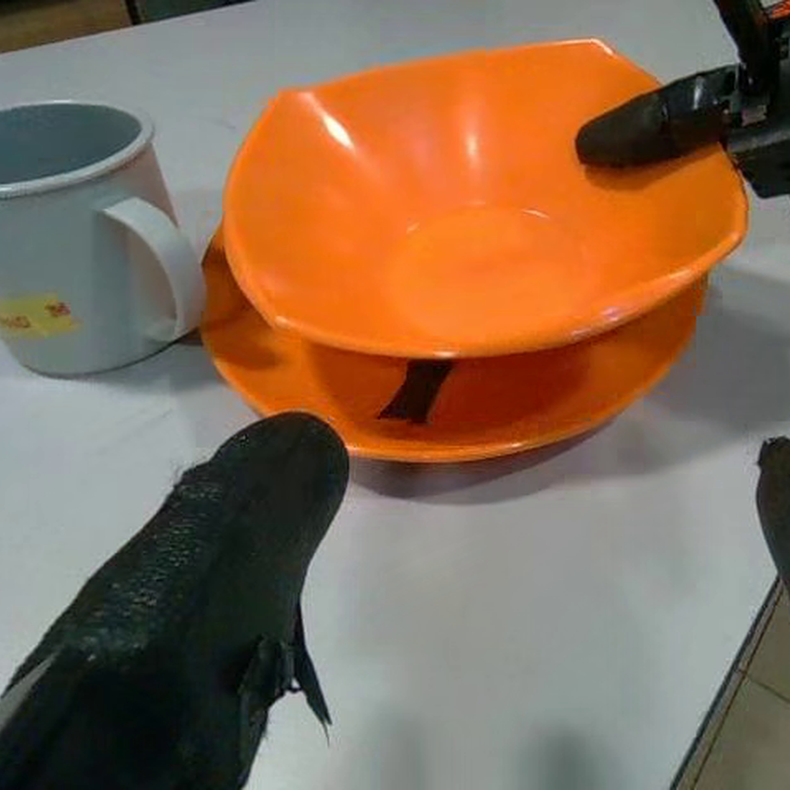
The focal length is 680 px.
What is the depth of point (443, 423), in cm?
24.5
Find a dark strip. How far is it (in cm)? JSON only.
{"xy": [415, 390], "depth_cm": 25.6}
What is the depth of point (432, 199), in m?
0.317
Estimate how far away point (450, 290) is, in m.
0.286
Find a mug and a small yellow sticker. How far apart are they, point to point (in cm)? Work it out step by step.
Mug: at (58, 231), depth ≈ 22.8 cm
Small yellow sticker: at (30, 311), depth ≈ 24.9 cm
Difference across the image ≈ 3.4 cm
Depth difference = 24.9 - 22.8 = 2.1 cm
Total distance = √(difference across the image² + depth difference²) = √(3.4² + 2.1²) = 4.0 cm
